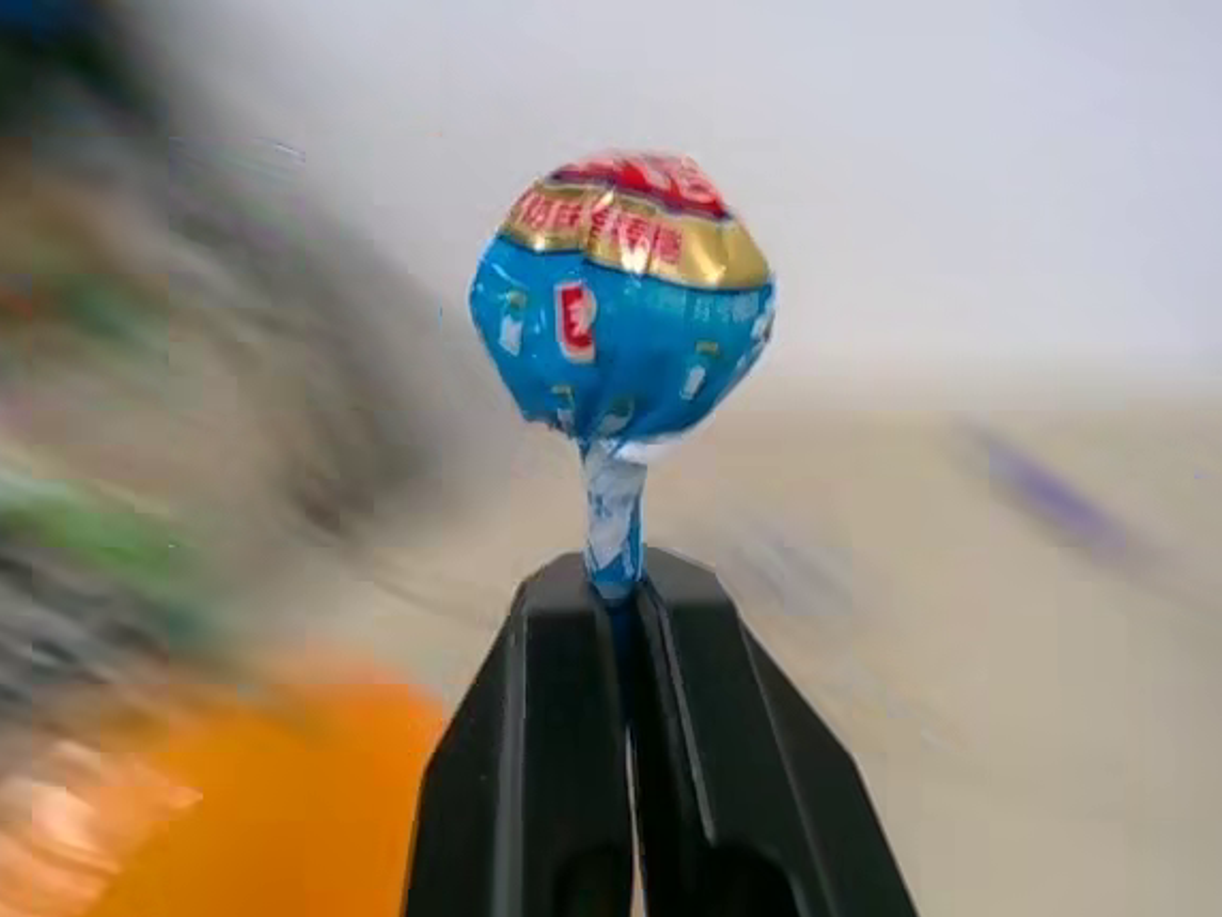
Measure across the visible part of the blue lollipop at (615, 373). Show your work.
Physical size ≈ 2.8 cm
Opposite edges: (524, 416), (774, 300)
Apparent size = √((774 − 524)² + (416 − 300)²) = 276 px
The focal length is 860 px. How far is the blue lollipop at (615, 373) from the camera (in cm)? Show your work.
Depth = focal length × physical size / apparent size = 860 × 2.8 / 276 = 8.7 cm
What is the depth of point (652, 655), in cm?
7.6
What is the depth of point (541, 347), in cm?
8.4
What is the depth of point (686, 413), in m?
0.08
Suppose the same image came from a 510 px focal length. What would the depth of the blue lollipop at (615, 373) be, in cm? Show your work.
Depth = focal length × physical size / apparent size = 510 × 2.8 / 276 = 5.2 cm
